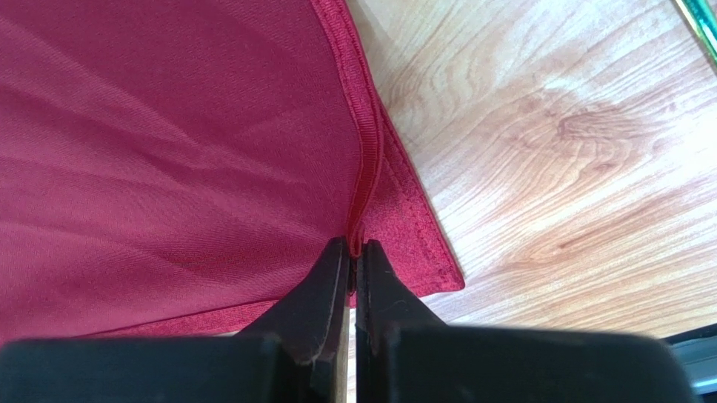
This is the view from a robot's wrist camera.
From the viewpoint of this photo, pixel (x=716, y=218) is 15.1 cm away.
From the viewpoint of this photo, pixel (x=680, y=10) is 11.0 cm away.
From the viewpoint of this photo, pixel (x=478, y=224) is 16.4 cm away.
From the viewpoint of this photo, pixel (x=523, y=324) is 20.1 cm away.
